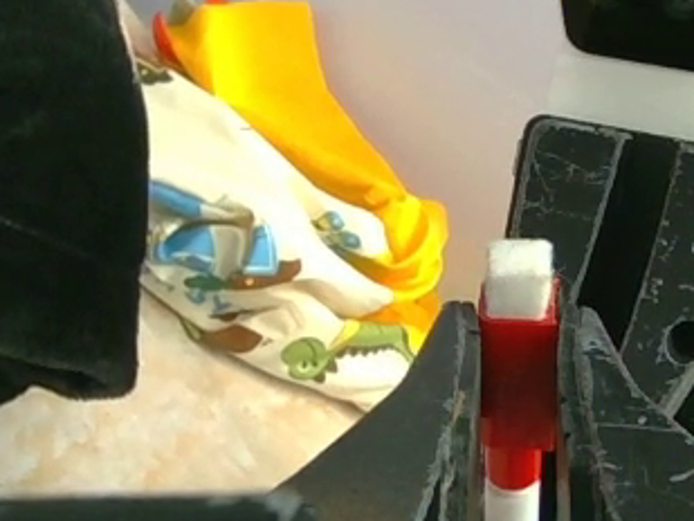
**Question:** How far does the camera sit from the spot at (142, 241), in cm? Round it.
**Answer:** ~37 cm

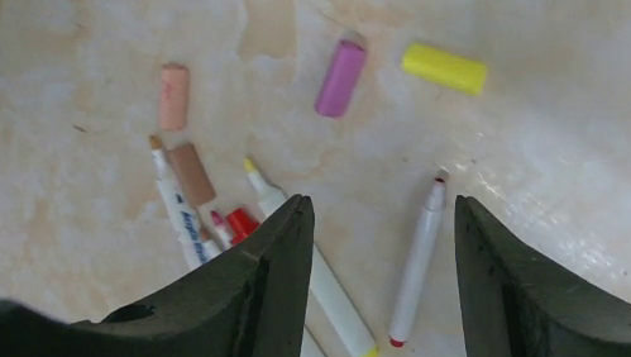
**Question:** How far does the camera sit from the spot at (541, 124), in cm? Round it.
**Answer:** ~19 cm

